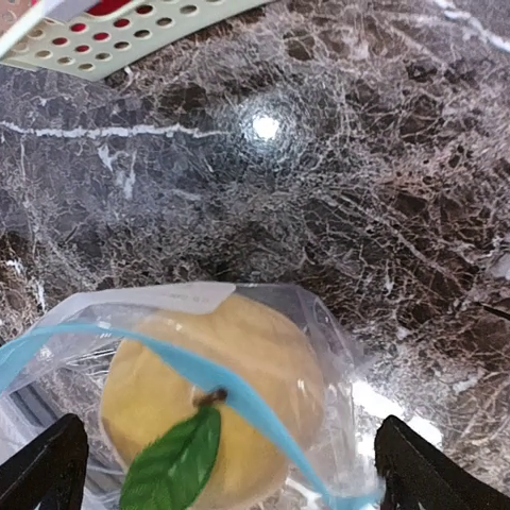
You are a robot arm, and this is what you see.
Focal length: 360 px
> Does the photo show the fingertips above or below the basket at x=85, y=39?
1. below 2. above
1. below
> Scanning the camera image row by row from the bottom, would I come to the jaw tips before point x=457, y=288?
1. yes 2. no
1. yes
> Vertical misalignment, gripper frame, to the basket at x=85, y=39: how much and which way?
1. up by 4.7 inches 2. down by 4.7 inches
1. up by 4.7 inches
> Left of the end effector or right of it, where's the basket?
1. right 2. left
2. left
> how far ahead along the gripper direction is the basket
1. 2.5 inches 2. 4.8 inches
2. 4.8 inches
